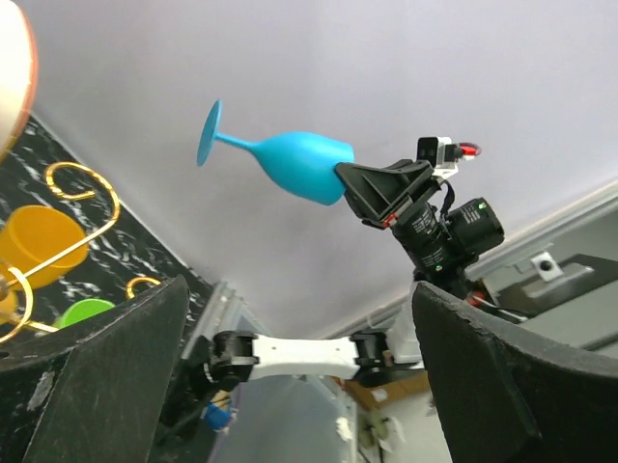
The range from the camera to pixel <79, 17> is 68cm.
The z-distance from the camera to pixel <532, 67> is 65cm.
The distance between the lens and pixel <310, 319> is 98cm.
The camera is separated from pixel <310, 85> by 69cm.
